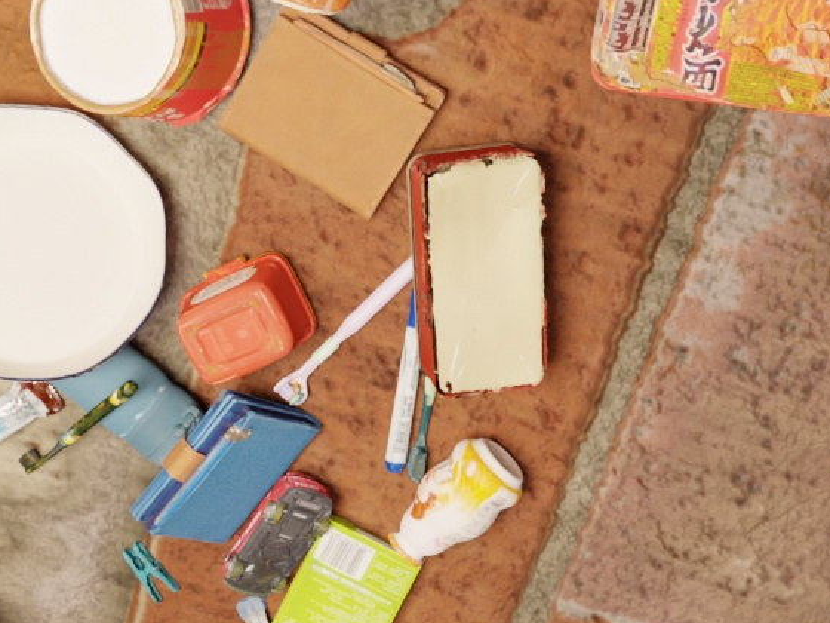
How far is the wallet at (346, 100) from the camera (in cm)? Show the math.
Endpoints: (253, 57), (411, 155)
True span ≈ 13.2 cm
Span in pixels = √((411 - 253)² + (155 - 57)²) = 186 px
Focal length ≈ 1360 px
Depth = focal length · true span / span in pixels = 1360 · 13.2 / 186 = 96.5 cm
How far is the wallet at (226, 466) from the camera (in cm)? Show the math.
Endpoints: (276, 401), (161, 536)
True span ≈ 13.7 cm
Span in pixels = √((276 - 161)² + (536 - 401)²) = 177 px
Depth = focal length · true span / span in pixels = 1360 · 13.7 / 177 = 105.3 cm
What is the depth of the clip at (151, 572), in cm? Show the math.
Endpoints: (126, 547), (162, 600)
True span ≈ 5.4 cm
Span in pixels = √((162 - 126)² + (600 - 547)²) = 64 px
Depth = focal length · true span / span in pixels = 1360 · 5.4 / 64 = 114.8 cm
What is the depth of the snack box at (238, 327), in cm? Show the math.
Endpoints: (183, 347), (303, 286)
True span ≈ 10.0 cm
Span in pixels = √((303 - 183)² + (347 - 286)²) = 135 px
Depth = focal length · true span / span in pixels = 1360 · 10.0 / 135 = 100.7 cm
